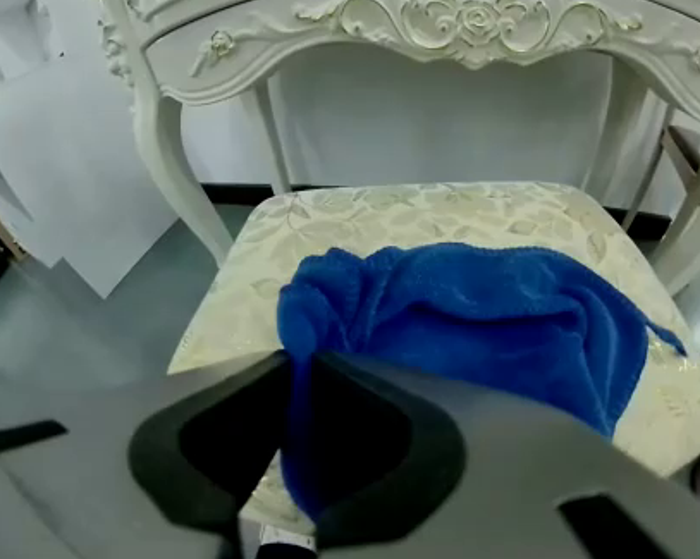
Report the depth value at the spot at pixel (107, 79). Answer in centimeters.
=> ~44.4 cm
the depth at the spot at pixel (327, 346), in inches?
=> ~4.6 in
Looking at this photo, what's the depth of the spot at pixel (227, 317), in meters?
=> ~0.143 m
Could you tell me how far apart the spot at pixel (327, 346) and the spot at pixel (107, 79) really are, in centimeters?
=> ~104.0 cm
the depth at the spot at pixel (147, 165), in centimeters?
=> ~32.2 cm
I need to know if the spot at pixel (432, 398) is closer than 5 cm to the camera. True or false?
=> False
